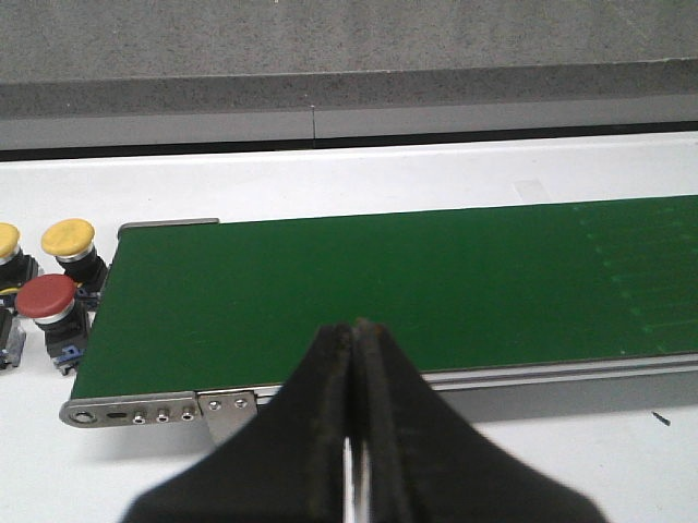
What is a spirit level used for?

A spirit level is used to check whether a surface is level or upright.

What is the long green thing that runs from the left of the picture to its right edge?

It is a conveyor belt with a metal frame.

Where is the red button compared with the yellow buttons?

The red button is in front of the yellow buttons, nearer the camera.

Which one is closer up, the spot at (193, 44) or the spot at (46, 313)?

The spot at (46, 313).

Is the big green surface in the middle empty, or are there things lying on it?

The green surface is empty.

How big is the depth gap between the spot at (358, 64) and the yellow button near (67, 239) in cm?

The spot at (358, 64) is 15.1 centimeters farther back.

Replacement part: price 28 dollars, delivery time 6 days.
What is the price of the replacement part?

28 dollars

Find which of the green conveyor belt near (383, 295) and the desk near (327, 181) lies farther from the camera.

I'd go with the desk.

